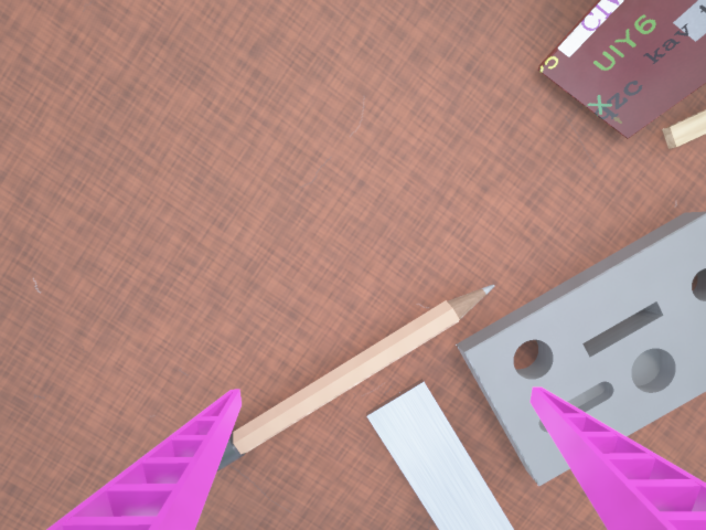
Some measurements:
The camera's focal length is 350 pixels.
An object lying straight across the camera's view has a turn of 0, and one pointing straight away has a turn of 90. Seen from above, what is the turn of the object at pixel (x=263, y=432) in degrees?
32 deg.

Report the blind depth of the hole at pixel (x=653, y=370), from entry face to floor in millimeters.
7 mm.

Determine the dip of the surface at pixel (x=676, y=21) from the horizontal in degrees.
52 deg.

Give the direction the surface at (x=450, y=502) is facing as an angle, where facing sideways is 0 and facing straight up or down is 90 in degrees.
90 deg.

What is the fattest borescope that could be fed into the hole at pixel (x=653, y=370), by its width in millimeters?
19 mm.

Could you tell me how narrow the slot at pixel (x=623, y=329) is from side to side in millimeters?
7 mm.

